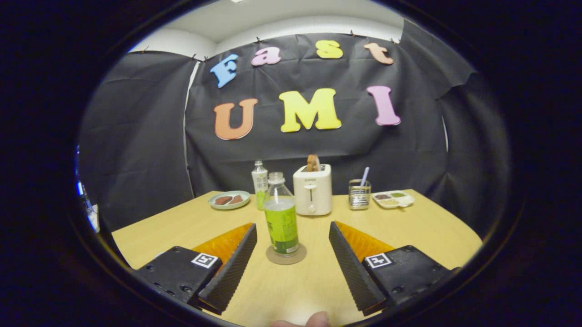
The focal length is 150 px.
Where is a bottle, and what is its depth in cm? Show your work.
Pixel: (279, 199)
Endpoints: (265, 215), (295, 213)
Size in pixels = sqrt((295 - 265)**2 + (215 - 213)**2) = 30 px
True size ~ 5.2 cm
Depth = focal length * true size / size in pixels = 150 * 5.2 / 30 = 26.0 cm
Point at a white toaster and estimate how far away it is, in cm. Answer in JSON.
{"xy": [312, 182], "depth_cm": 43.5}
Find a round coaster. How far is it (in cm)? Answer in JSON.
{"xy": [275, 259], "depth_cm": 23.9}
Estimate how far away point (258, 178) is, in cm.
47.1
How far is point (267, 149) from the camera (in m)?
0.741
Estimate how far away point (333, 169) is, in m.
0.696
